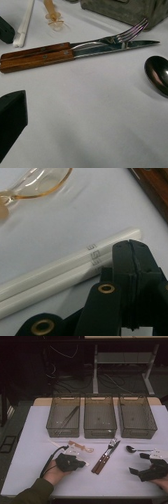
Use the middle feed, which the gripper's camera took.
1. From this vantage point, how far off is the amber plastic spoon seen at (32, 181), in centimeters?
The camera is 14.0 cm from the amber plastic spoon seen at (32, 181).
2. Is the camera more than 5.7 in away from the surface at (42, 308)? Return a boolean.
False
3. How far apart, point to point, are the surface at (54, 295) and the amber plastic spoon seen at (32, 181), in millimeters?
82 mm or so.
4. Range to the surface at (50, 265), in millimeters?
Close to 115 mm.
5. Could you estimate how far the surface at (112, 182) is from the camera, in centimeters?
Close to 14.4 cm.
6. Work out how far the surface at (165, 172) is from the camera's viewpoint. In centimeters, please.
The surface at (165, 172) sits about 13.2 cm away.
